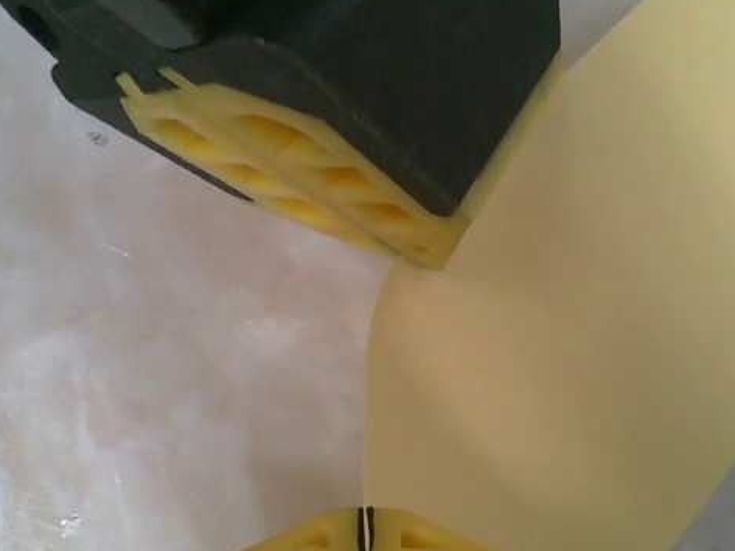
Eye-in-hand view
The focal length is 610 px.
1. Which is at a greater distance from the camera, the point at column 734, row 398 or the point at column 195, row 79?
The point at column 734, row 398.
2. The point at column 173, row 173 is how far from the point at column 571, row 314? No need to be exact.
11 cm.
3. I need to know if the point at column 97, row 370 is closer than 6 cm to the camera. Write 1 for yes and 0 for no.
0
